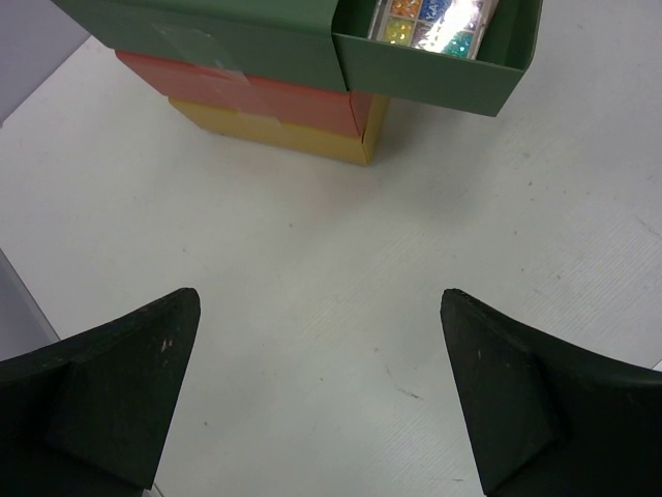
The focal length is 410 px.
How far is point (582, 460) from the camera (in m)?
0.07
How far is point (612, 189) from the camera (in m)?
0.38
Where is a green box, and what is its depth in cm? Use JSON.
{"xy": [304, 41], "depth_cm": 22.5}
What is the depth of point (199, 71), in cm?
30.1
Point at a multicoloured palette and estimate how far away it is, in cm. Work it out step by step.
Pixel: (442, 26)
Endpoints: (372, 29), (483, 29)
Span in the image = 483 - 372 = 111 px
True span ≈ 7.0 cm
Distance from the camera = focal length × true span / span in the image = 410 × 7.0 / 111 = 25.9 cm
